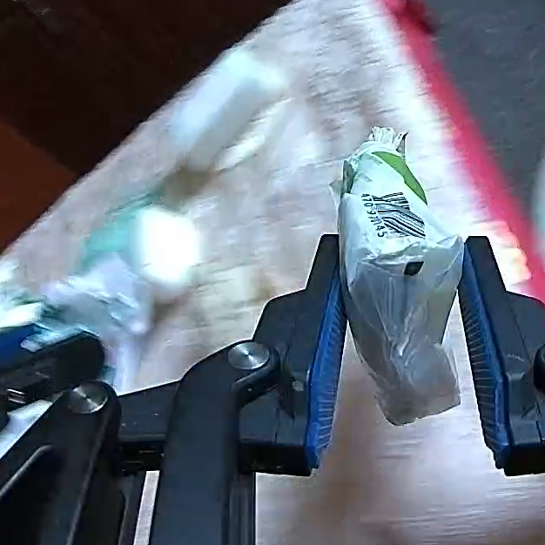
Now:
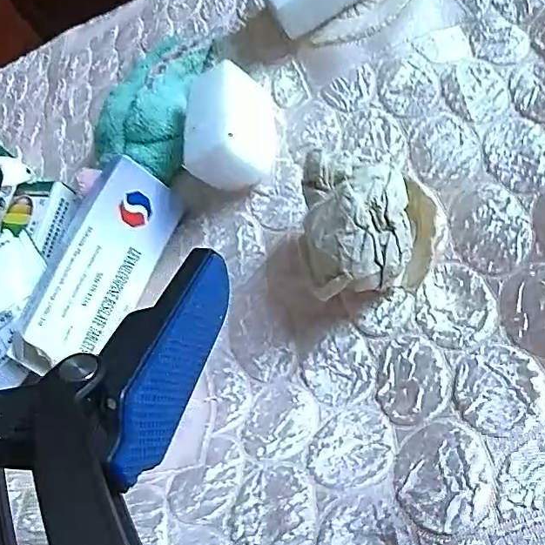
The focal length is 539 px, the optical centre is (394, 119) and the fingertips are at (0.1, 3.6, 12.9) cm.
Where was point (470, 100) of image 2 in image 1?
[319, 195]
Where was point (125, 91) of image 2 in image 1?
[93, 241]
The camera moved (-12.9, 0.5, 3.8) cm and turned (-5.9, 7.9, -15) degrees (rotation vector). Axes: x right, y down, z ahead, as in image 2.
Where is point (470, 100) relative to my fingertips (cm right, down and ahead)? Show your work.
Match in image 1: (319, 195)
Lens distortion: small
With the camera's turn undone = (319, 195) rotated by (5.9, -7.9, 15) degrees = (232, 109)
Parallax in x = 232 − 470 = -238 px
Pixels from centre = 232 − 394 = -162 px
Depth = (focal length × move right − pixels from centre × move ahead) ÷ parallax = (539 × (-12.9) − (-162) × 3.8) ÷ (-238) = (-6953.1 − (-615.6)) ÷ (-238) = -6337.5 ÷ (-238) = 26.6 cm
Right of the camera = (x − centre x) × depth ÷ focal length = (470 − 394) × 26.6 ÷ 539 = 3.8 cm
Down from the camera = (y − centre y) × depth ÷ focal length = (100 − 119) × 26.6 ÷ 539 = -0.9 cm
From the fingertips = (right, down, depth) − fingertips = (3.8, -0.9, 26.6) − (0.1, 3.6, 12.9) = (3.7, -4.5, 13.7) cm
Between the fingers? no
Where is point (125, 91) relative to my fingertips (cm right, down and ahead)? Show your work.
Match in image 1: (93, 241)
Lens distortion: too large to triangulate
Depth ≈ 28.5 cm
Right of the camera ≈ -15.6 cm
Down from the camera ≈ -1.6 cm
From the fingertips = (right, down, depth) − fingertips = (-15.6, -1.6, 28.5) − (0.1, 3.6, 12.9) = (-15.7, -5.2, 15.6) cm
Between the fingers? no
